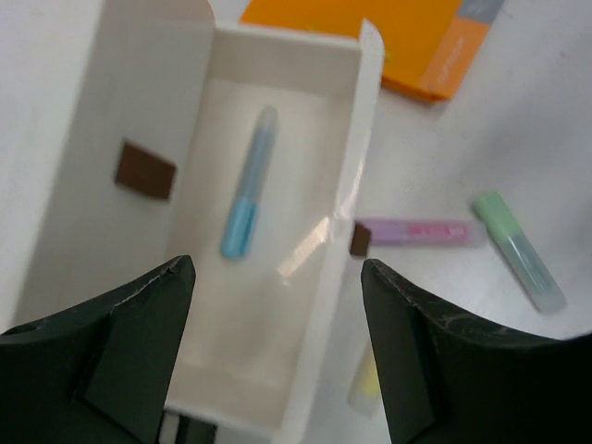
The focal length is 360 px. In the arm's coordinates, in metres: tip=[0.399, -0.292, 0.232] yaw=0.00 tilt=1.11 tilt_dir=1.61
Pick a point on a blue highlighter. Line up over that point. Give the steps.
Blue highlighter: pixel (237, 238)
Spot straight below the gripper: (304, 289)
Error right in the picture ≈ -0.043 m
Error up in the picture ≈ 0.033 m
Picture right, in the arm's axes = (cos(yaw), sin(yaw)) = (cos(0.00), sin(0.00)) = (1.000, 0.000)
Picture up, in the arm's axes = (-sin(yaw), cos(yaw)) = (0.000, 1.000)
Move = error right × picture right + error up × picture up = -0.043 × (1.000, 0.000) + 0.033 × (0.000, 1.000) = (-0.043, 0.033) m
Goal = tip + move = (0.399, -0.292) + (-0.043, 0.033) = (0.356, -0.259) m
Length of the move = √((-0.043)² + 0.033²) = 0.054 m
Lined up before the move (within 0.02 m)? 0.054 ≥ 0.02, so no
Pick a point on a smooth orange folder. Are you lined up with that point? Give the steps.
Smooth orange folder: pixel (432, 37)
Spot straight below the gripper: (304, 289)
Error right in the picture ≈ 0.129 m
Error up in the picture ≈ 0.241 m
Picture right, in the arm's axes = (cos(yaw), sin(yaw)) = (cos(0.00), sin(0.00)) = (1.000, 0.000)
Picture up, in the arm's axes = (-sin(yaw), cos(yaw)) = (0.000, 1.000)
Move = error right × picture right + error up × picture up = 0.129 × (1.000, 0.000) + 0.241 × (0.000, 1.000) = (0.129, 0.241) m
Goal = tip + move = (0.399, -0.292) + (0.129, 0.241) = (0.528, -0.051) m
Length of the move = √(0.129² + 0.241²) = 0.273 m
Lined up (within 0.02 m)? 0.273 ≥ 0.02, so no
